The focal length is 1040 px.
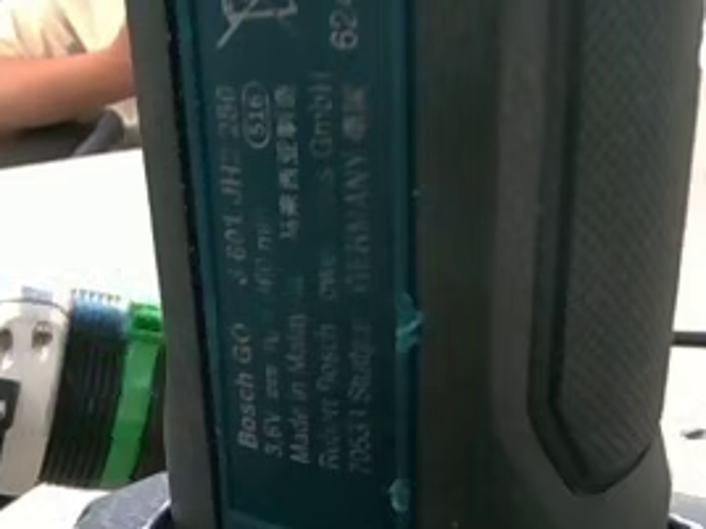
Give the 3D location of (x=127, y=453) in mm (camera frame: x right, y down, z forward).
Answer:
(-61, 52, 280)

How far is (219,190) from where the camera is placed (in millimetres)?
62

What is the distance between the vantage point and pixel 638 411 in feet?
0.215

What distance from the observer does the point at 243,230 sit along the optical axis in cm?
6.2

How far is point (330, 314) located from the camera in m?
0.061

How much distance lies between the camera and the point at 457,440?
0.061 meters

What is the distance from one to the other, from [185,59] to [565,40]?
2.1cm

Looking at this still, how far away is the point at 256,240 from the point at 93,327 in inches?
8.96

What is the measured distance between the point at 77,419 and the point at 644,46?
23.9cm

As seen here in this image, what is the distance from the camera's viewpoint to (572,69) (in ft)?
0.193

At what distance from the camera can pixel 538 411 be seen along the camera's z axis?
6.2cm

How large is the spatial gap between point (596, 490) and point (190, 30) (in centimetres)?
3.7

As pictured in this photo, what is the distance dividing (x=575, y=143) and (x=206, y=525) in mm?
34

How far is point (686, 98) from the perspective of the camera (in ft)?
0.208

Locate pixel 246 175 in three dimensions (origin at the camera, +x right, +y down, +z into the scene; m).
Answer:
(-0.006, -0.005, 0.061)

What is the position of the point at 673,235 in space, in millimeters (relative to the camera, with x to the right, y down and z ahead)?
(20, -2, 64)

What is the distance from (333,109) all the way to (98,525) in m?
0.039

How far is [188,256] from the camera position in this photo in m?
0.064
